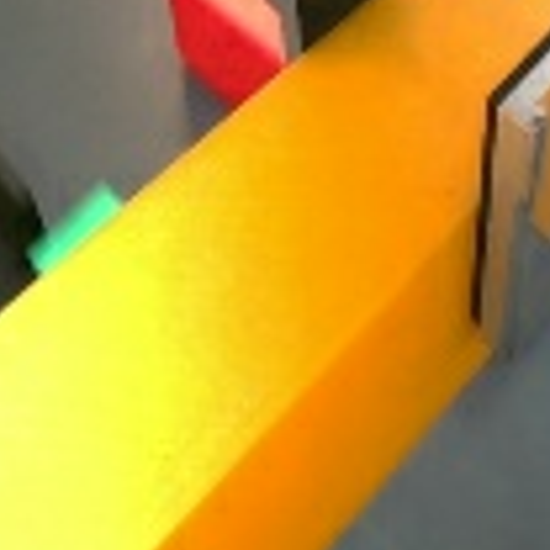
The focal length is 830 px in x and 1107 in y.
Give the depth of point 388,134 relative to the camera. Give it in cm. 14.4 cm
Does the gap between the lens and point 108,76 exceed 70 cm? no
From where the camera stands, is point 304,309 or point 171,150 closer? point 304,309
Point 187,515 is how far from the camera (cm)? 11.0 cm
